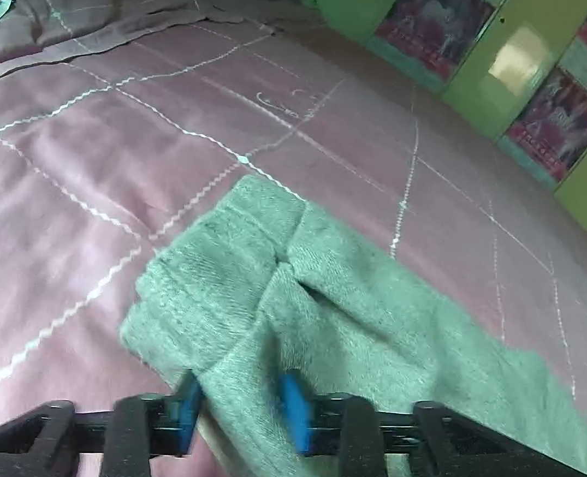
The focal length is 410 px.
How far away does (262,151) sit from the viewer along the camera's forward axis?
37.6cm

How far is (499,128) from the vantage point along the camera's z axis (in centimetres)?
180.7

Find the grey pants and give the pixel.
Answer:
[271, 285]

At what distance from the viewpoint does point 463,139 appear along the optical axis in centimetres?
84.5

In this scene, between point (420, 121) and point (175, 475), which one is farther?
point (420, 121)

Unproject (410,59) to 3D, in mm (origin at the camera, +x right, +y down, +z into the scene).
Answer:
(568, -855, 1773)

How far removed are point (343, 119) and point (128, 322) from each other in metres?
0.434

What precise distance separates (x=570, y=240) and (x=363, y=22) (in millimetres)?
1408

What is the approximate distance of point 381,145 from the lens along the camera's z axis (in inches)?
20.73

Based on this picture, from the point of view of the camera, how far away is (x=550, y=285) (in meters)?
0.527

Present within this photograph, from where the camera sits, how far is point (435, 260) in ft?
1.293

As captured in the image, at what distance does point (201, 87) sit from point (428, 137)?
40.9 cm

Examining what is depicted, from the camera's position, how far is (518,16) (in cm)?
150.0

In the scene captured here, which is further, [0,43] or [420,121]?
[420,121]

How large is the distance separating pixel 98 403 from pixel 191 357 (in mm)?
47

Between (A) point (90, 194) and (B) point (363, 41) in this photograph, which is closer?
(A) point (90, 194)

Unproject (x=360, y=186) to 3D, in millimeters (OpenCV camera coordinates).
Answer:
(69, -54, 420)

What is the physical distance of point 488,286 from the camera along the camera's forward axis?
421 millimetres
